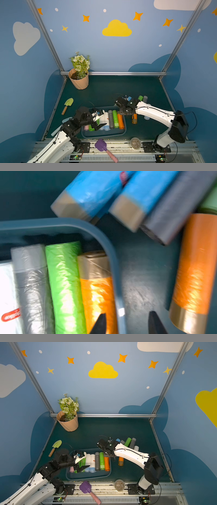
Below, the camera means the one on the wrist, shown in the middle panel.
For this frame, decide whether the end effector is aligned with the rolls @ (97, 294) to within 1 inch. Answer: No.
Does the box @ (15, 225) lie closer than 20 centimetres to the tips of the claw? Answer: Yes.
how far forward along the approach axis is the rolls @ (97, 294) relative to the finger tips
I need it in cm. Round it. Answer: 6 centimetres from the fingertips.
